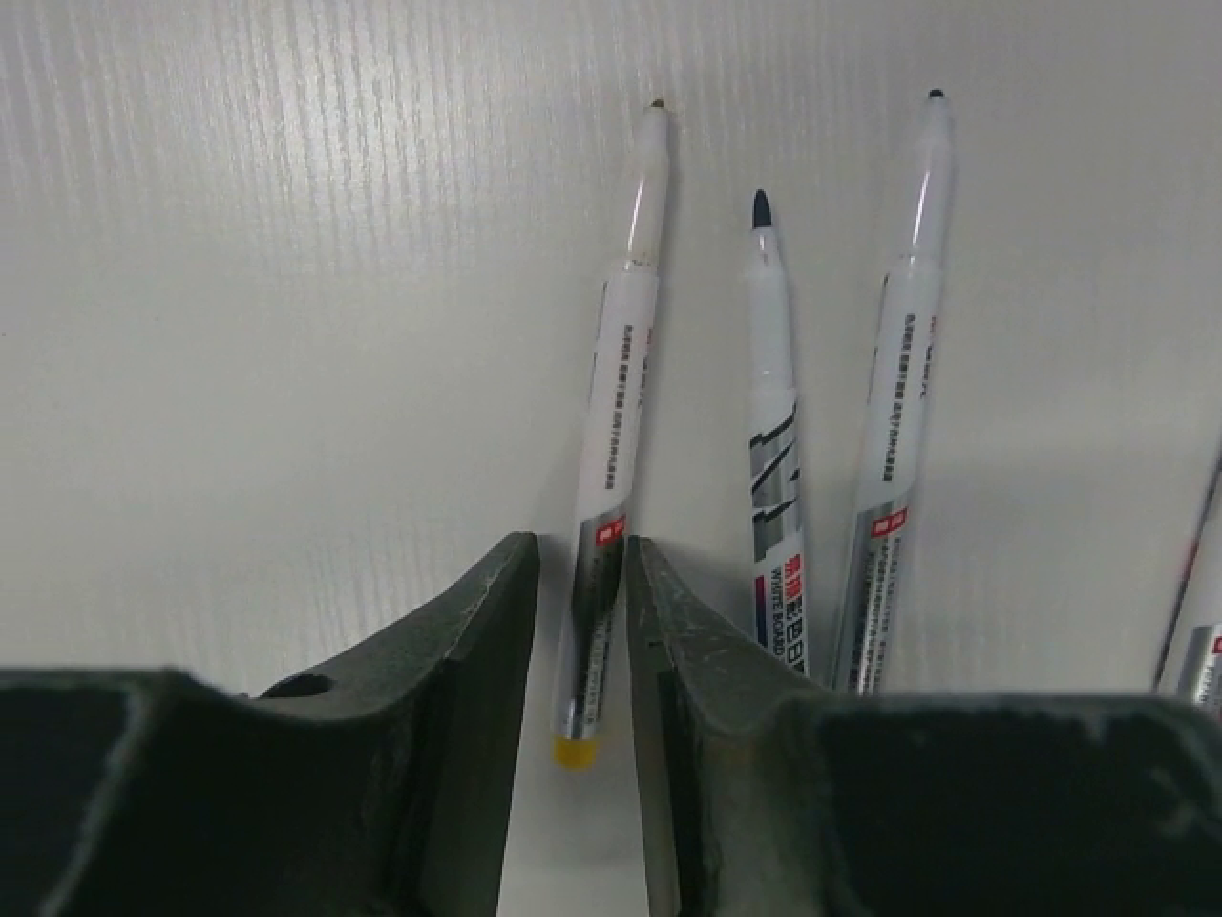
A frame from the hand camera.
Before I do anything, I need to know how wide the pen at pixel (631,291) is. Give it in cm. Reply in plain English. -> To fit around the pen at pixel (631,291), the fingers should spread 1 centimeter.
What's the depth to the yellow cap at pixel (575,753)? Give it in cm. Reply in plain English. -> In this image, the depth of the yellow cap at pixel (575,753) is roughly 15 centimeters.
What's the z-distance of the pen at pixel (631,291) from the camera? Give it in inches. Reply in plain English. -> Measured from the camera, the pen at pixel (631,291) is 6 inches away.
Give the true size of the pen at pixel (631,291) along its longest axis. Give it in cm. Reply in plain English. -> The real-world length of the pen at pixel (631,291) comes to approximately 13 centimeters.
